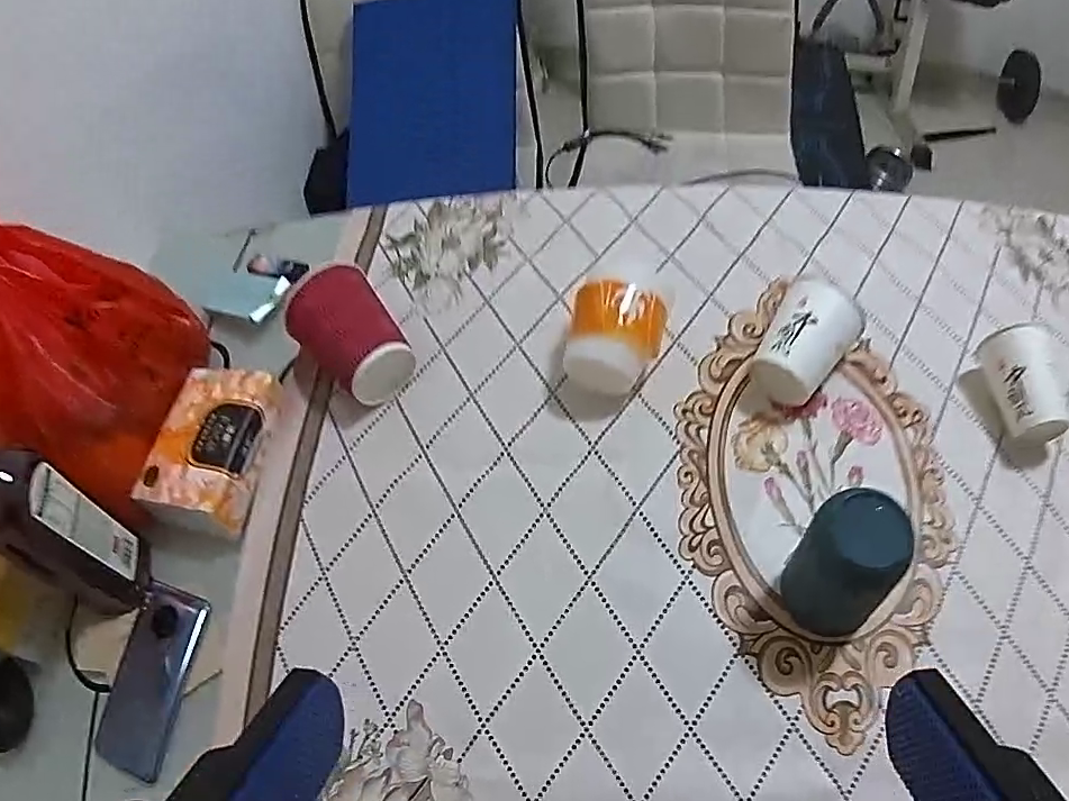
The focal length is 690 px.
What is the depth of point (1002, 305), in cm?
57.6
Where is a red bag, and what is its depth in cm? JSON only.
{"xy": [45, 342], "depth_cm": 40.6}
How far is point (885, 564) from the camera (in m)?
0.355
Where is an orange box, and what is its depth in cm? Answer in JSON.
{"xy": [208, 437], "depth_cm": 47.8}
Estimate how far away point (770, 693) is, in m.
0.421
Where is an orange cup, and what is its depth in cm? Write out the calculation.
Position in the image: (613, 336)
Endpoints: (597, 395), (627, 282)
Span in the image = √((627 - 597)² + (395 - 282)²) = 117 px
Physical span ≈ 8.9 cm
Depth = focal length · physical span / span in the image = 690 · 8.9 / 117 = 52.5 cm
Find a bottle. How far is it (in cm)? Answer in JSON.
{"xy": [62, 533], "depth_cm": 37.1}
